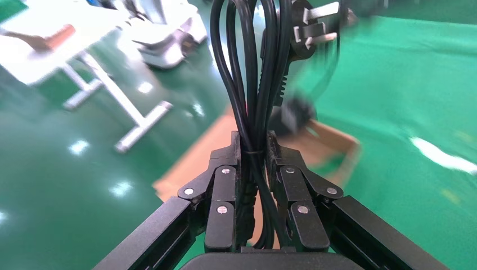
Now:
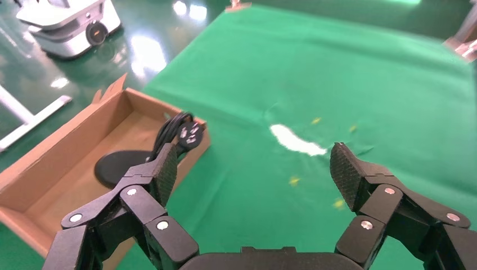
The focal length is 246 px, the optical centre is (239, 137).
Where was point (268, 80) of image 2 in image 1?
[399, 94]
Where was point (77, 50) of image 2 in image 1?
[172, 61]
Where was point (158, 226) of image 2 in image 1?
on the gripper
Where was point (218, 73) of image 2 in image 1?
[347, 89]
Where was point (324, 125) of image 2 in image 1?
[473, 140]
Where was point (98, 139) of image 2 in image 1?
hidden
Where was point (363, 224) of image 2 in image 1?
on the gripper
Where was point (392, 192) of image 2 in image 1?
on the gripper
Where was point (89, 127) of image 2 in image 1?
hidden
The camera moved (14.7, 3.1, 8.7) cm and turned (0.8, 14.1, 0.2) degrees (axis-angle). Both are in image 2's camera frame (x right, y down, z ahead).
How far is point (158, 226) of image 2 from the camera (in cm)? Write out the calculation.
Match in image 1: it moves with the camera, so can't triangulate
Depth ≈ 8.6 cm
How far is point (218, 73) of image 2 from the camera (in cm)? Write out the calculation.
Match in image 1: (347, 89)
Lens distortion: small
Corrected for the turn = (347, 89) rotated by (-0.8, -14.1, -0.2) degrees = (280, 96)
Shift in x = 280 - 218 = 62 px
Pixels from centre = 280 - 239 = 41 px
Depth = (focal length × move right - pixels from centre × move ahead) / shift = (246 × 14.7 - 41 × 8.7) / 62 = (3616.2 - 356.7) / 62 = 3259.5 / 62 = 52.6 cm
